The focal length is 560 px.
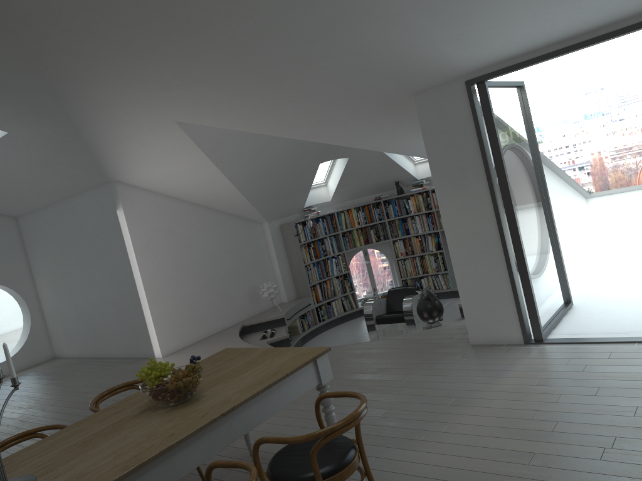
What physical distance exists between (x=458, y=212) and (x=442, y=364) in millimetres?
1398

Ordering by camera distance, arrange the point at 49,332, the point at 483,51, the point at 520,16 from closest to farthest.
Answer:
the point at 520,16, the point at 483,51, the point at 49,332

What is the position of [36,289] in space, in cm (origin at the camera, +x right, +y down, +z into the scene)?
(-513, 117, 1001)

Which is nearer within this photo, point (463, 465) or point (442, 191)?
point (463, 465)

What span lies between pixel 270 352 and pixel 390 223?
7242mm

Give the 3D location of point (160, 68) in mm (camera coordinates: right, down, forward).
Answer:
(-1409, -1362, 4870)

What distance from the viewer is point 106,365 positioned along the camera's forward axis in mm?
8359

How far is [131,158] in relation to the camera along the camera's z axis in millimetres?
6969

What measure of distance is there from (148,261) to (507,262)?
17.0 feet

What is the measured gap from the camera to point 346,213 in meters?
10.4

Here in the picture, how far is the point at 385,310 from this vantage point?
8718 mm

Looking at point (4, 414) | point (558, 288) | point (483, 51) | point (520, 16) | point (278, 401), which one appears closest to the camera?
point (278, 401)

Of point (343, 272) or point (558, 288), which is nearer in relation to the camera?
point (343, 272)

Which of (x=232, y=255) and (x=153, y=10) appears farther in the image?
(x=232, y=255)

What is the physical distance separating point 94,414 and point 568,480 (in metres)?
2.67

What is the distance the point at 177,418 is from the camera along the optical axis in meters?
2.89

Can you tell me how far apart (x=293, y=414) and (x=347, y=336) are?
4.69 meters

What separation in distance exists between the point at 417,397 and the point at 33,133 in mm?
5060

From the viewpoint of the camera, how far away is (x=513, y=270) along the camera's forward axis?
4956 mm

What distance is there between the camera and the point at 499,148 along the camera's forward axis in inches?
190

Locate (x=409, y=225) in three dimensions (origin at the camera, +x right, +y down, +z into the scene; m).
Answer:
(1.66, 0.02, 10.40)

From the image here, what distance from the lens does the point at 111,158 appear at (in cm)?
701

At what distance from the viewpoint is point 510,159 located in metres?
25.1
